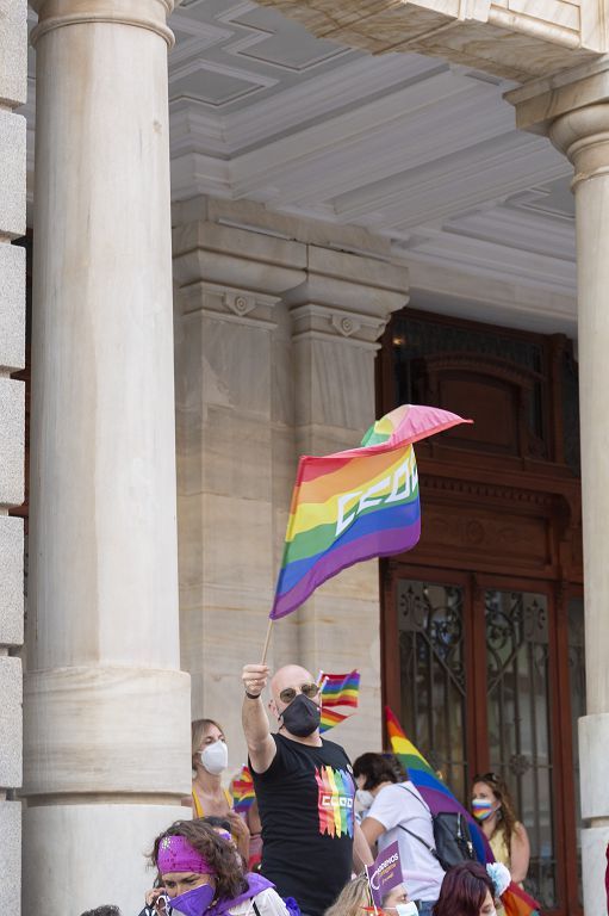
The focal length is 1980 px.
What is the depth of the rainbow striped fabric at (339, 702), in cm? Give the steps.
Edges: (322, 673), (322, 734)
Real span: about 36.0 cm
Span in the image = 734 - 673 = 61 px
Depth = focal length * real span / span in the image = 1980 * 36.0 / 61 = 1168.5 cm
